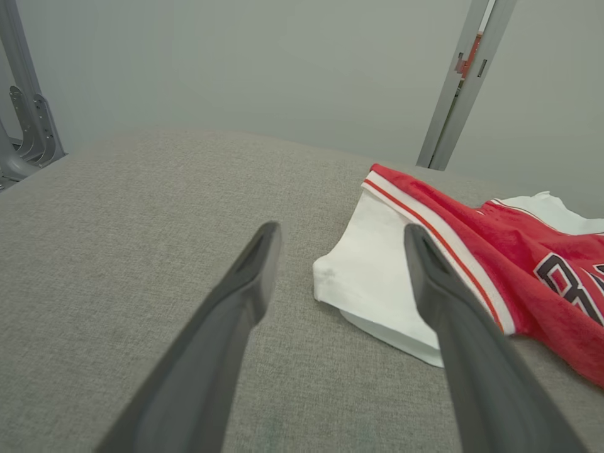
Can you tell me whether the spot at pixel [280, 361] or the spot at pixel [36, 202] is closer to the camera? The spot at pixel [280, 361].
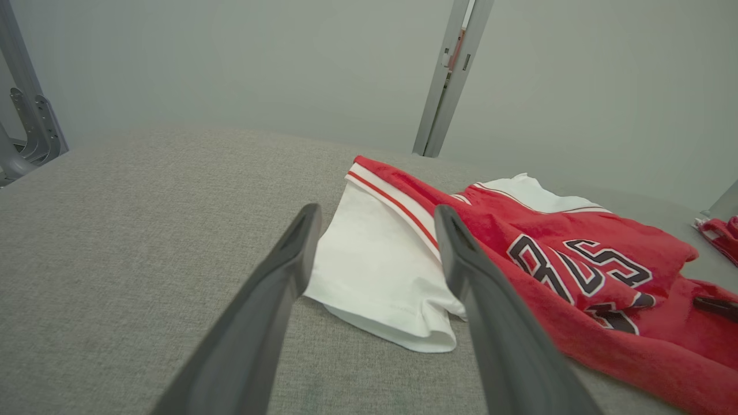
Can you tell me whether the spot at pixel [527, 170] or the spot at pixel [642, 242] is closer to the camera? The spot at pixel [642, 242].
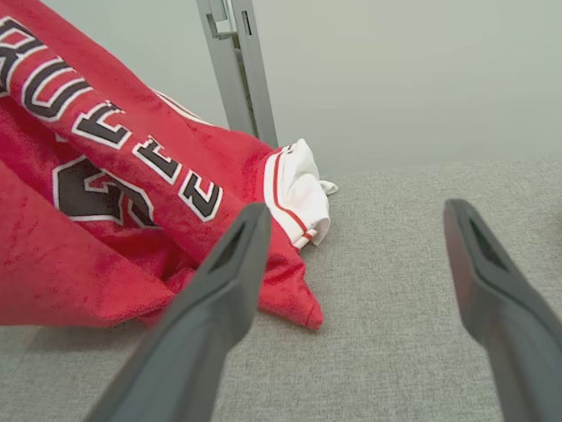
Can you tell me whether the spot at pixel [47, 103] or the spot at pixel [53, 2] is closer to the camera? The spot at pixel [47, 103].
